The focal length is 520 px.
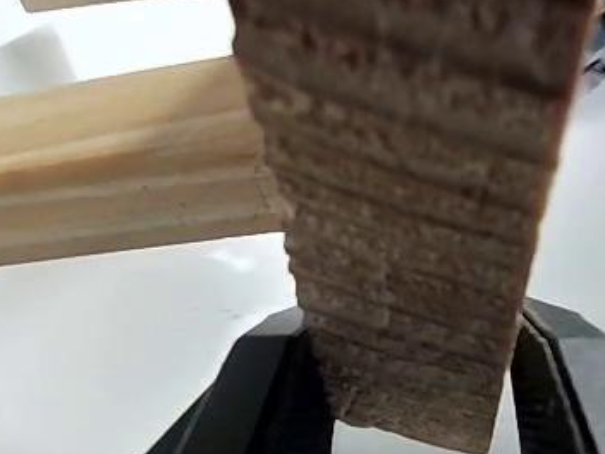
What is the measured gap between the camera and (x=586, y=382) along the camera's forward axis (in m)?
0.059

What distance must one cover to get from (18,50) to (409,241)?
0.301 metres

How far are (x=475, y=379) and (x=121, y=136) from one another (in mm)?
71

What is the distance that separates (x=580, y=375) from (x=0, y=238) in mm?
105

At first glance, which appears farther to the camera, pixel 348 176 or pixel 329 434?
pixel 329 434

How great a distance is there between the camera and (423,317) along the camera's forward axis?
6.6 cm

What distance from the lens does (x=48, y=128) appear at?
0.357 feet

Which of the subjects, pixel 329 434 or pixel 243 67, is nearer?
pixel 243 67

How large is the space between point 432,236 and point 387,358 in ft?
0.077

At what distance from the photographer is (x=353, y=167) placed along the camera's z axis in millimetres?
58

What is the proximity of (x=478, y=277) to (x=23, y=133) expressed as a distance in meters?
0.090

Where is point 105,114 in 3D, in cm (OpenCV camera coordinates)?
(-3.5, -2.0, 10.7)

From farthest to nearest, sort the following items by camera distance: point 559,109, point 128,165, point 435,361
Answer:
1. point 128,165
2. point 435,361
3. point 559,109

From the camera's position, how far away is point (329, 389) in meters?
0.083

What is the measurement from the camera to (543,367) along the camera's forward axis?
0.212 ft

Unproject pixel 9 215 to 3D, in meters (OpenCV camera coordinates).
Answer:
(-0.052, -0.001, 0.107)

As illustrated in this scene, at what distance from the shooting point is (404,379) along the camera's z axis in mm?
75

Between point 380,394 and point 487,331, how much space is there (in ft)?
0.079

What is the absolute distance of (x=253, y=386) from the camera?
69 millimetres

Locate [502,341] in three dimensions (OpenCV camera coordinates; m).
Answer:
(0.026, 0.015, 0.063)

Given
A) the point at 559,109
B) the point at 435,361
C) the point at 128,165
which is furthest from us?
the point at 128,165

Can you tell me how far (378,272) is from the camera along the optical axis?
6.4cm
